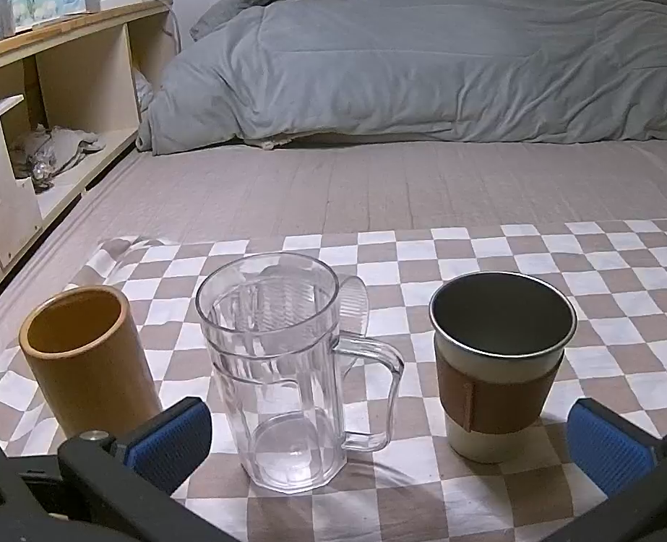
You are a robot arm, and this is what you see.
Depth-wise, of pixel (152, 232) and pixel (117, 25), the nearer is pixel (152, 232).
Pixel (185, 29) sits 53 inches from the camera.
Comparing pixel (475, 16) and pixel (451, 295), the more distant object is pixel (475, 16).
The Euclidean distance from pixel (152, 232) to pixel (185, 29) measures 34 inches.
